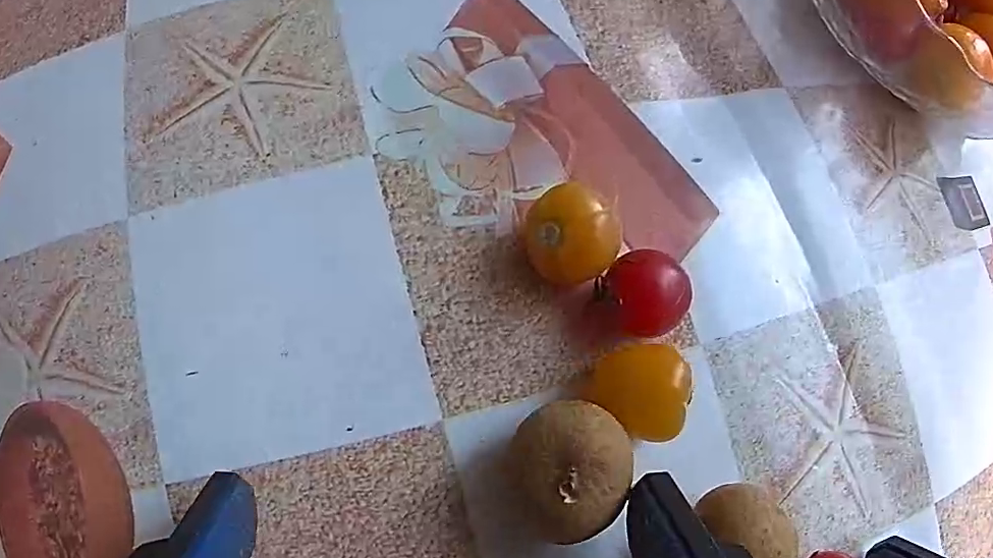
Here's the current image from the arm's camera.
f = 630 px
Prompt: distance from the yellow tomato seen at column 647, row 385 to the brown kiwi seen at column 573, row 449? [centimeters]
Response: About 2.1 centimeters.

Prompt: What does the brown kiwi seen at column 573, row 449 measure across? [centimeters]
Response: About 2.3 centimeters.

